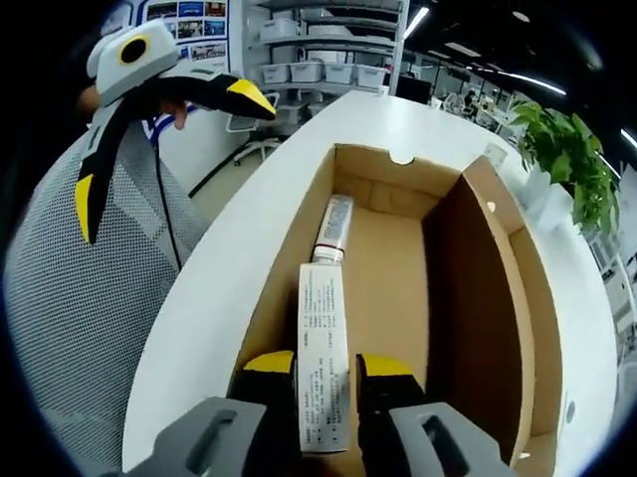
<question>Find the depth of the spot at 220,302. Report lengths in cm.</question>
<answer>Approximately 18.2 cm.</answer>
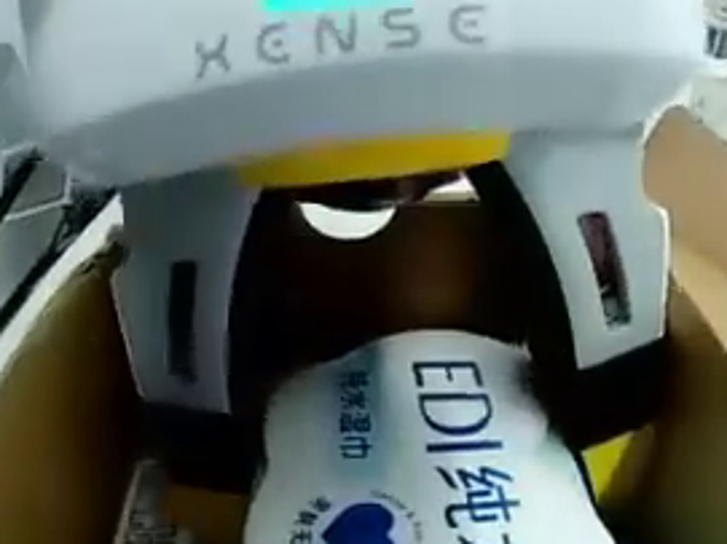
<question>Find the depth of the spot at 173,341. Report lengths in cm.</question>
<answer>Approximately 11.4 cm.</answer>
